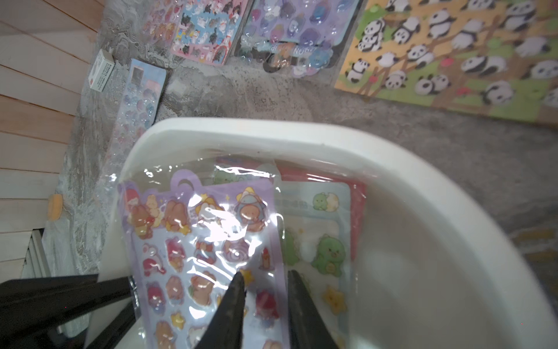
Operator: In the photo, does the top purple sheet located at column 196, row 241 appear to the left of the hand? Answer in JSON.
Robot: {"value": true}
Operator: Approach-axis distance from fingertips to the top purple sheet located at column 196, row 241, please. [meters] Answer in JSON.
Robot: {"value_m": 0.013}
